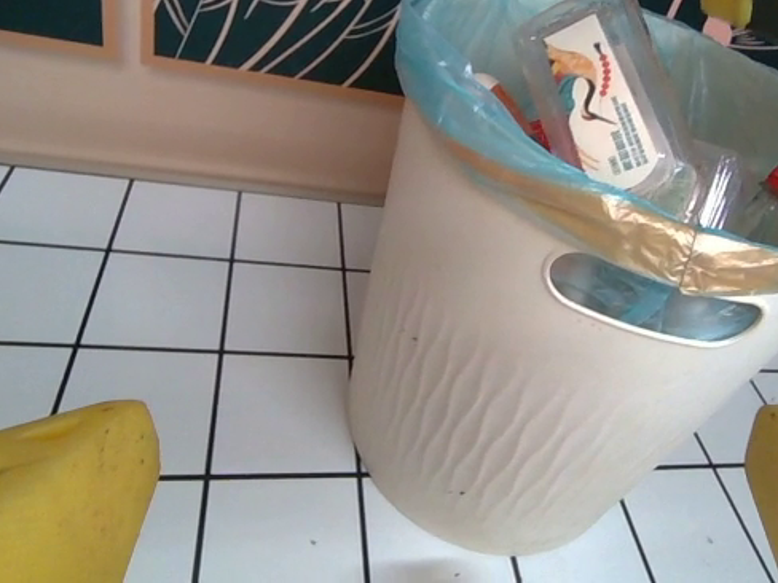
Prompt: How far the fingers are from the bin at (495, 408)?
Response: ~22.9 cm.

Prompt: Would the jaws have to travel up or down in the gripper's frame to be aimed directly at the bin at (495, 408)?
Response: Down.

